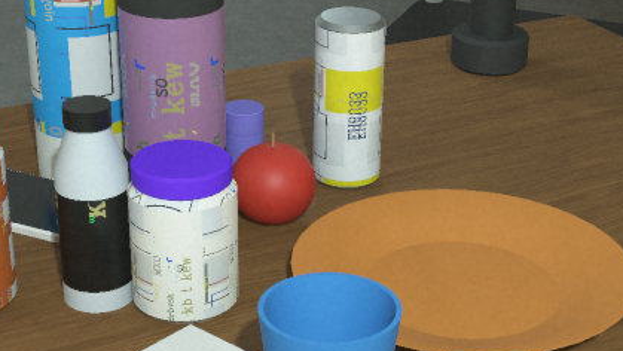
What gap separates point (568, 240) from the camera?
36.26 inches

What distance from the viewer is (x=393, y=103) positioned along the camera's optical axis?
119.3cm

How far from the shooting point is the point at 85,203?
0.817 m

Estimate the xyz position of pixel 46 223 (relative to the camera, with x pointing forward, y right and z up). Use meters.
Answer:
(0.946, -0.189, -0.035)

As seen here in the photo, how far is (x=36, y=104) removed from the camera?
1010mm

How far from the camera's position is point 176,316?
2.721 ft

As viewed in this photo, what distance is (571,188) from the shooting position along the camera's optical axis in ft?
3.395

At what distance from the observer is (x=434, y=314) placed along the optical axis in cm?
84.6

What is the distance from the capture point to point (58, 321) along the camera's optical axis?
840mm

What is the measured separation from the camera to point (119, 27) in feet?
3.115

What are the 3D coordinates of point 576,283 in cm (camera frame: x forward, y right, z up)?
(87.8, 17.9, -7.3)
